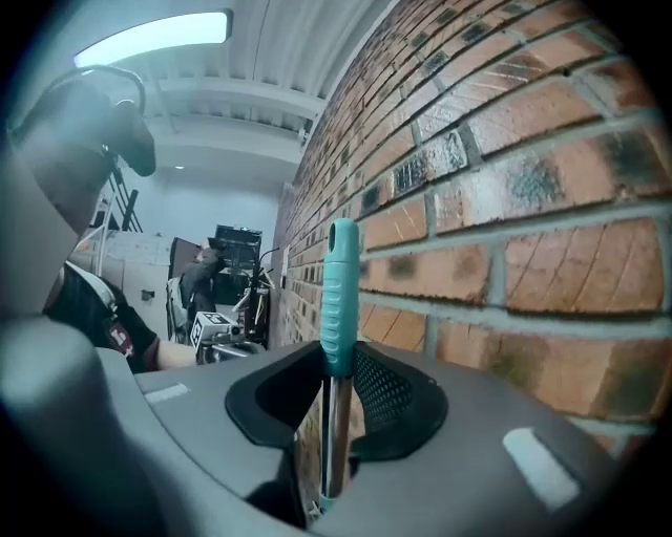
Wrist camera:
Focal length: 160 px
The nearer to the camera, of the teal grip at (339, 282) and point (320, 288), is the teal grip at (339, 282).
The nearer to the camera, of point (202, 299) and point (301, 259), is point (301, 259).
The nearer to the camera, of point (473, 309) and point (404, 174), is point (473, 309).
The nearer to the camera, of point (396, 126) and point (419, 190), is point (419, 190).
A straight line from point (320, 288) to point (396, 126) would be 37.7 cm long.
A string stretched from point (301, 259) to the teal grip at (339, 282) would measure 57.0 cm.
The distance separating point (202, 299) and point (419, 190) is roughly 155.5 cm.
